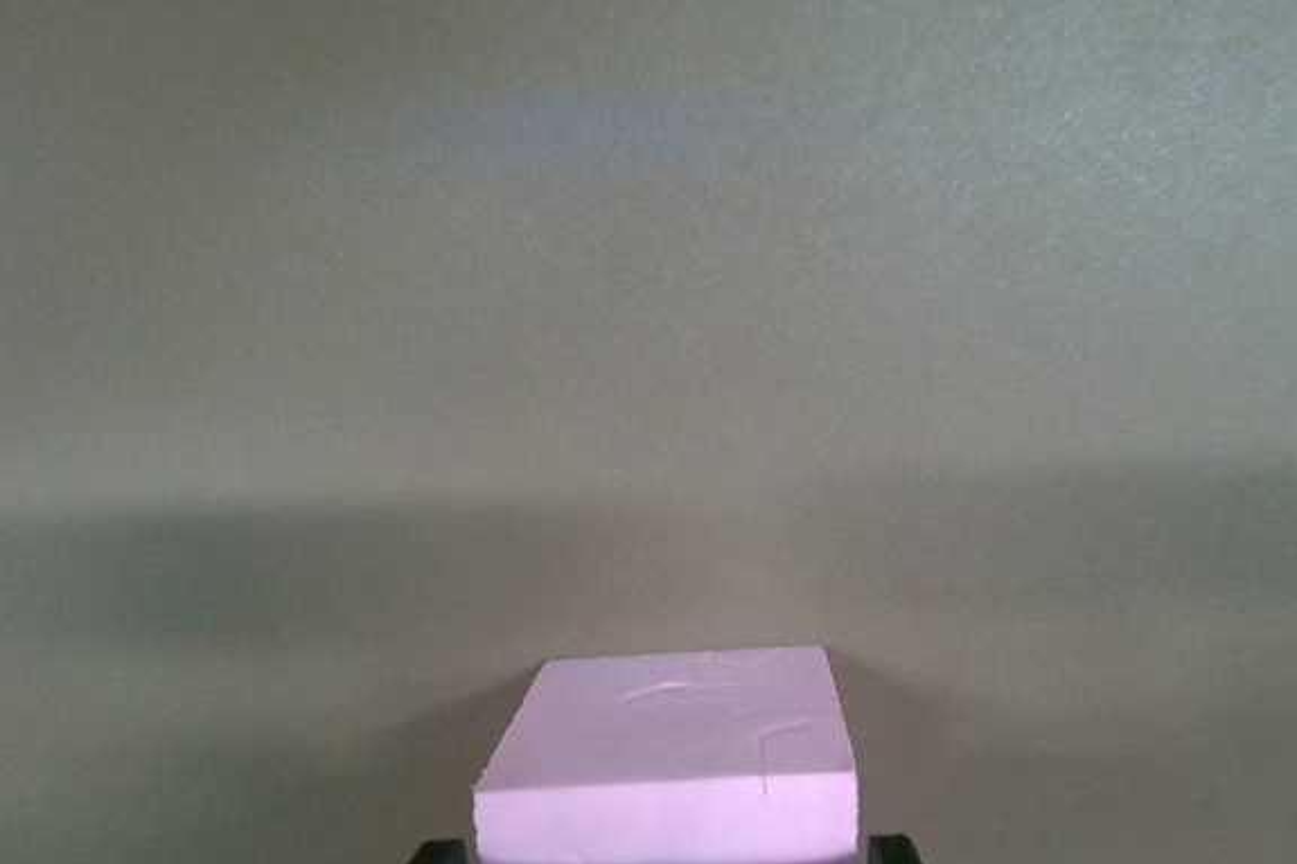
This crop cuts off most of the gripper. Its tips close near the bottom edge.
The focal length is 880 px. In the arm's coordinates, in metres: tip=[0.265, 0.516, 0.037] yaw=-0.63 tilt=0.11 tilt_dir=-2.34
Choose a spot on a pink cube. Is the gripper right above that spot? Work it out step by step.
Pink cube: at (668, 795)
Spot straight below the gripper: (669, 862)
Error right in the picture ≈ 0.002 m
Error up in the picture ≈ 0.025 m
Picture right, in the arm's axes = (cos(yaw), sin(yaw)) = (cos(-0.63), sin(-0.63)) = (0.808, -0.589)
Picture up, in the arm's axes = (-sin(yaw), cos(yaw)) = (0.589, 0.808)
Move = error right × picture right + error up × picture up = 0.002 × (0.808, -0.589) + 0.025 × (0.589, 0.808) = (0.016, 0.019) m
New position = tip + move = (0.265, 0.516) + (0.016, 0.019) = (0.281, 0.535) m
Length of the move = √(0.016² + 0.019²) = 0.025 m
Lined up (within 0.02 m)? 0.025 ≥ 0.02, so no
